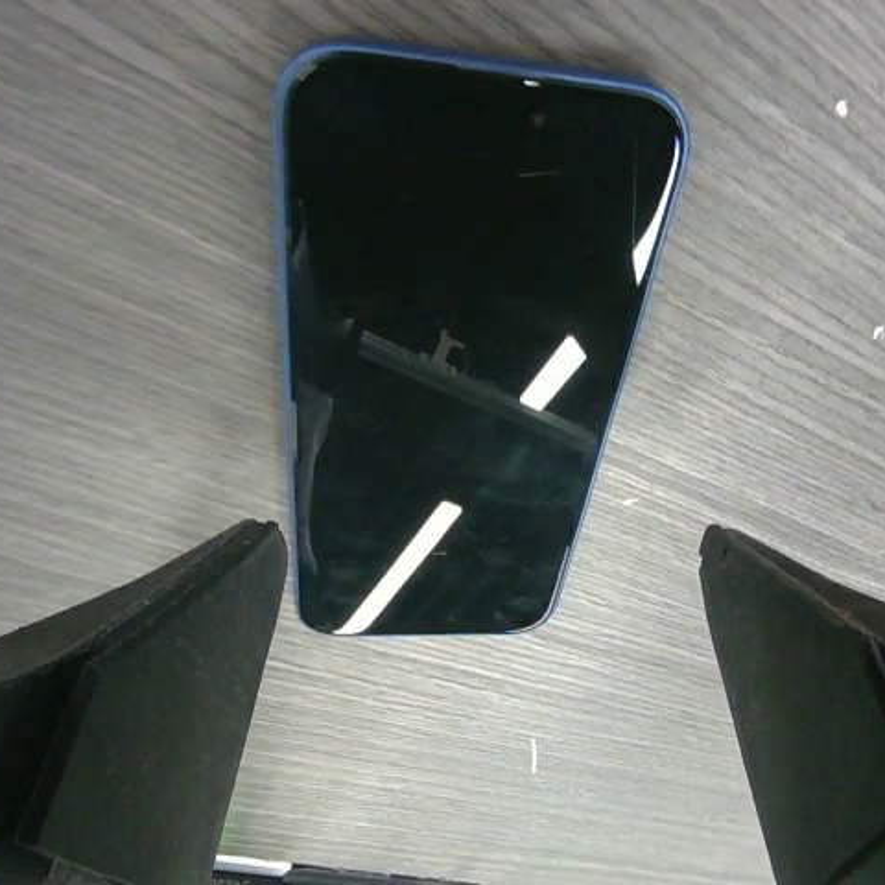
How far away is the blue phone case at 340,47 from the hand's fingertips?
9.1 cm.

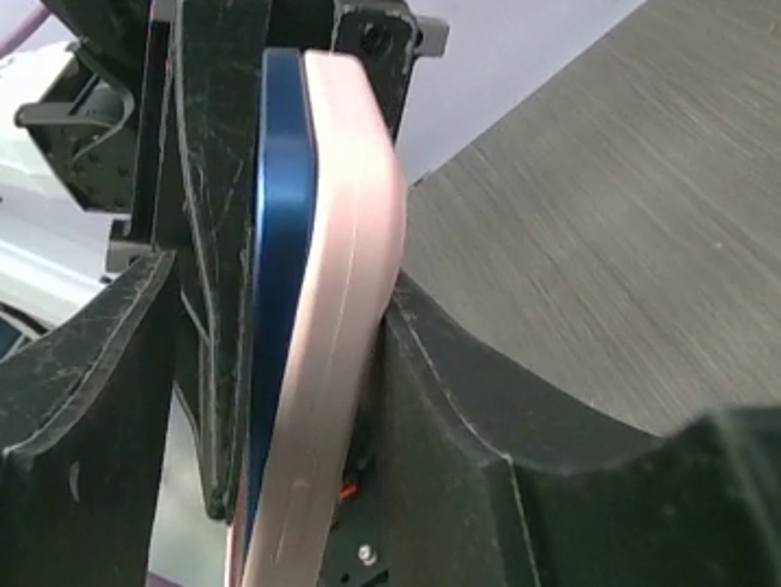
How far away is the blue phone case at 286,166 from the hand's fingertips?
3.5 cm.

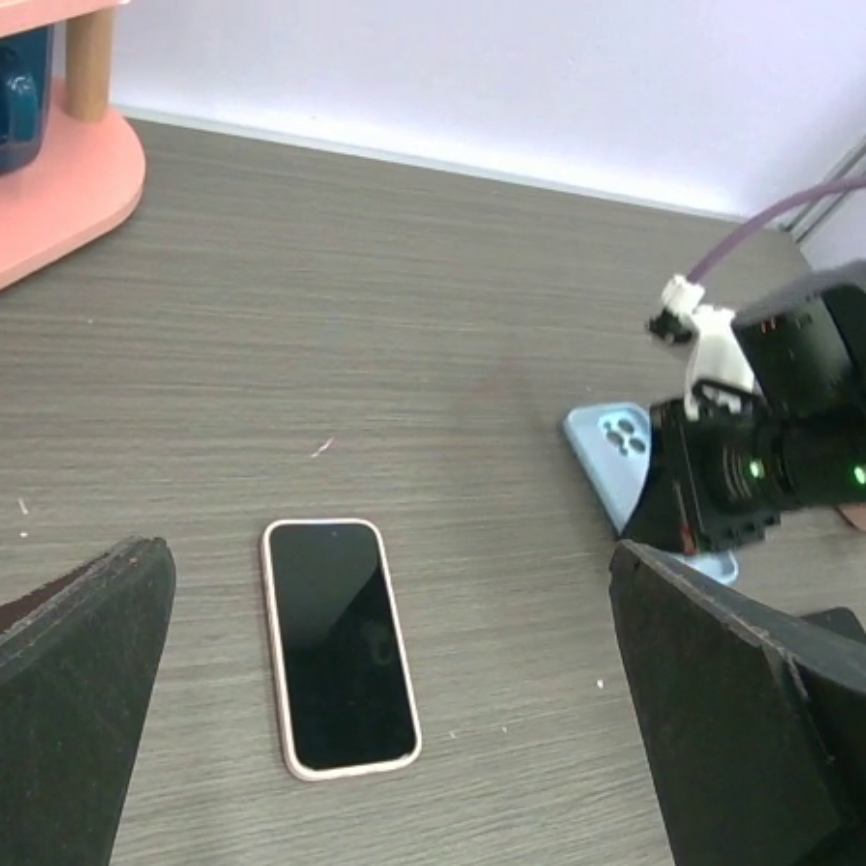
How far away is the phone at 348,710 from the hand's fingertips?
28.8 cm.

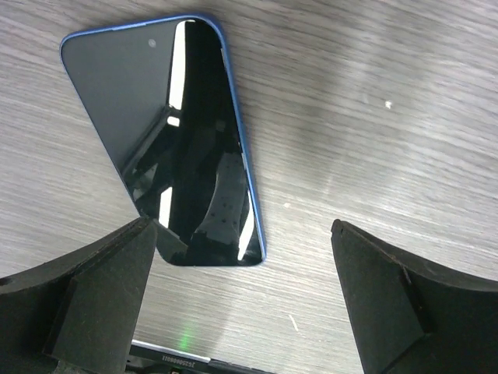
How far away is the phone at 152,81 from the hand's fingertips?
7.7 cm.

